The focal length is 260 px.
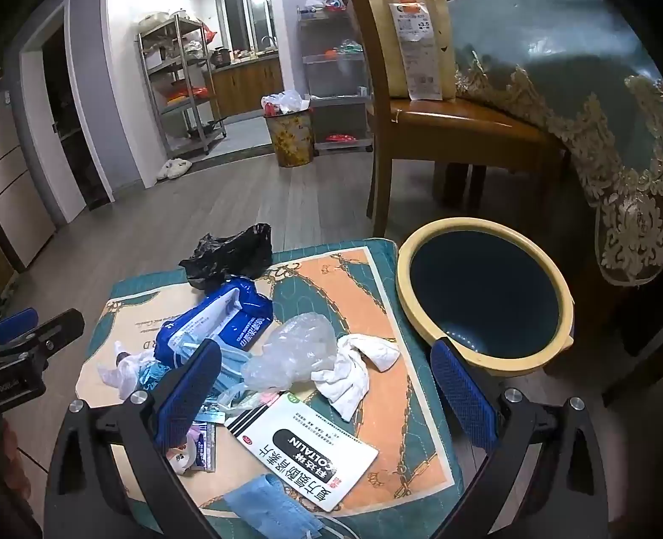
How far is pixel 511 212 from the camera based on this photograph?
833 mm

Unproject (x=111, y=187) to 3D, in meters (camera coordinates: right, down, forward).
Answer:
(-1.718, -0.647, 1.418)

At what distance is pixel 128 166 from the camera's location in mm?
1339

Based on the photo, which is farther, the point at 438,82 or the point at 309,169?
the point at 309,169

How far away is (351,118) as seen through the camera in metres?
1.336

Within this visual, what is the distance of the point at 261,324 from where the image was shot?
300 mm

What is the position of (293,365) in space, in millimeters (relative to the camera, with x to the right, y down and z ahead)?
(-34, 88, 224)

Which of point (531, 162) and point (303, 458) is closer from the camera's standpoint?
point (303, 458)

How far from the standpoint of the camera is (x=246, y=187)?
115.5 centimetres

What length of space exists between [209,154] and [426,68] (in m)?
1.849

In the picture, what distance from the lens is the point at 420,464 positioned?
0.574ft

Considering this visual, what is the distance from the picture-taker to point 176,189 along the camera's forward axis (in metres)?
1.308

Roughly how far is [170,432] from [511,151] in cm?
53.5

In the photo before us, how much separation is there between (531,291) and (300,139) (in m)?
1.186

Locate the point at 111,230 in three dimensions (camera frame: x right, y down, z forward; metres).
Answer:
(-1.265, -0.229, 1.093)

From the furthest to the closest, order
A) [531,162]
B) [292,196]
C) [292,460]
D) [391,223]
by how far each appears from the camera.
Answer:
[292,196], [391,223], [531,162], [292,460]

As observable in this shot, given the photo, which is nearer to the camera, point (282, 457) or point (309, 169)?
point (282, 457)

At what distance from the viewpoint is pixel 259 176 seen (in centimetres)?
123.8

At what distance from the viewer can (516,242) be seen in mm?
339

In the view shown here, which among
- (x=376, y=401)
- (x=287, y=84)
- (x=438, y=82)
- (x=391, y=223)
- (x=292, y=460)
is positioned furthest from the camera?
(x=287, y=84)

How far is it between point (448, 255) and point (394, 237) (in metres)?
0.401

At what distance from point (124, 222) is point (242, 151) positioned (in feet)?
3.090

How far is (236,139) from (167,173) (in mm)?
763
